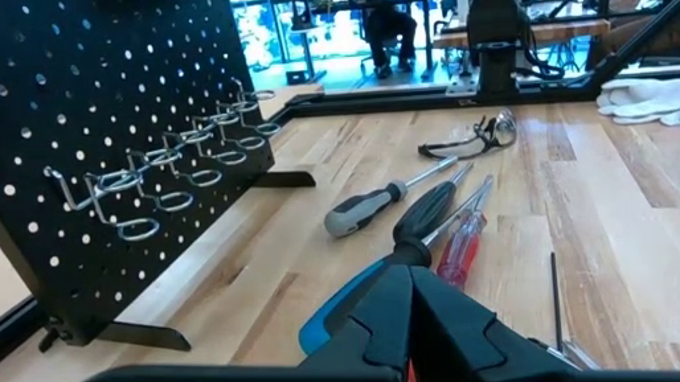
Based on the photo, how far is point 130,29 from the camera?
34.7 centimetres

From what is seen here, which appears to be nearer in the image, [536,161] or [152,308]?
[152,308]

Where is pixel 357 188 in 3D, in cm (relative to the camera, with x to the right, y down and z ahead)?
(2.3, -0.3, 51.7)

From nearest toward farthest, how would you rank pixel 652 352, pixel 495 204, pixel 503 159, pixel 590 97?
pixel 652 352 < pixel 495 204 < pixel 503 159 < pixel 590 97

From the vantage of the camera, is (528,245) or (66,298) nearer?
(66,298)

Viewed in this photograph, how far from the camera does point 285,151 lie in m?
0.672

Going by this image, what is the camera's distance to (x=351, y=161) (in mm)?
589

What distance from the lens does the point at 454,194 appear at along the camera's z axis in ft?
1.445

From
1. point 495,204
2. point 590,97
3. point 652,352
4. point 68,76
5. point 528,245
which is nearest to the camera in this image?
point 652,352

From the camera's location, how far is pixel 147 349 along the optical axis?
1.122 ft

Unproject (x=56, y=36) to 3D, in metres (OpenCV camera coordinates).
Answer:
(-0.182, -0.099, 0.292)

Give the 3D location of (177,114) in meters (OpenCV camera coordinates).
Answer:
(-0.143, -0.068, 0.393)

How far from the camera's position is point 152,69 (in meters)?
0.367

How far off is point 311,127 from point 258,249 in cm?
34.9

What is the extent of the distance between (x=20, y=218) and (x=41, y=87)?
0.270 feet

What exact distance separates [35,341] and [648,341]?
18.81 inches

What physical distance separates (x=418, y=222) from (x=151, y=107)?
24.6cm

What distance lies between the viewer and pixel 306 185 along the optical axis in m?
0.550

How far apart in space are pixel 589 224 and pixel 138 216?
1.258 feet

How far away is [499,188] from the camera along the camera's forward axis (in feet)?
1.487

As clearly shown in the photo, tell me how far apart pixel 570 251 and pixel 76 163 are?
0.378 metres

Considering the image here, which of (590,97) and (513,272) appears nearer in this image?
(513,272)

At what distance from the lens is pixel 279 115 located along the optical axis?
0.792 m
